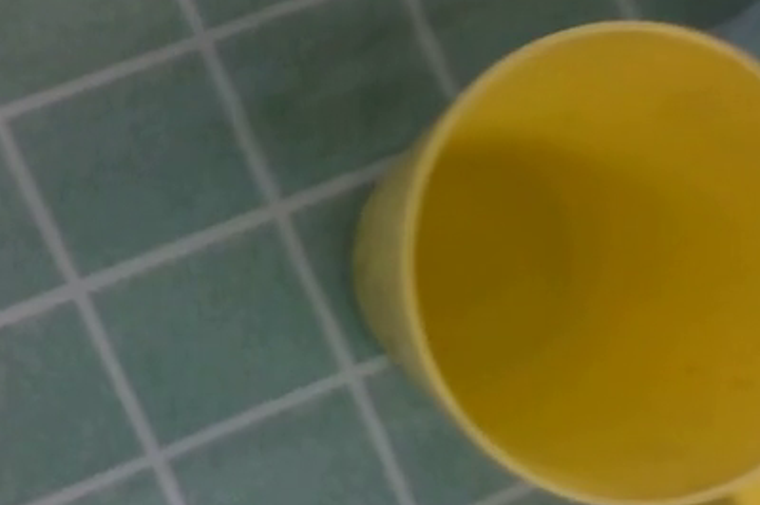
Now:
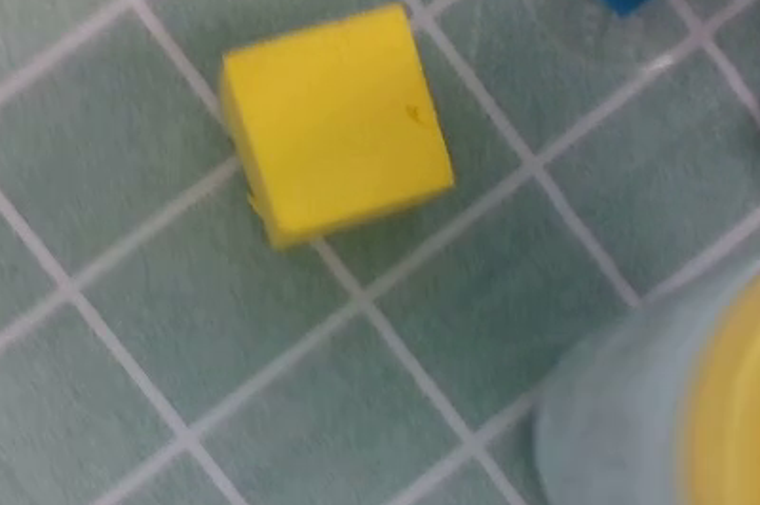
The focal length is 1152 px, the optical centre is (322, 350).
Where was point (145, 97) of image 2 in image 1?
out of view
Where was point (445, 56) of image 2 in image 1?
out of view
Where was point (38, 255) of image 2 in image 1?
out of view
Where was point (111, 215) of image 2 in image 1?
out of view
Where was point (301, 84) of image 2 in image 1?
out of view
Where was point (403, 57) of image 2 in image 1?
out of view
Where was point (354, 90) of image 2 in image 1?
out of view
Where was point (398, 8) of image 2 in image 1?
out of view
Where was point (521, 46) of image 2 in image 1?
out of view
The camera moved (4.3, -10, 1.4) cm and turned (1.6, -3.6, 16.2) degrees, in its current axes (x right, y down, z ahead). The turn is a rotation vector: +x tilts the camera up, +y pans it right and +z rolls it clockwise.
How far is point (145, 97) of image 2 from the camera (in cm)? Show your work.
Match in image 1: out of view, so can't triangulate
Depth by eye ≈ 25.9 cm
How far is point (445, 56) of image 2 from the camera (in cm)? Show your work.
Match in image 1: out of view, so can't triangulate
Depth by eye ≈ 26.5 cm
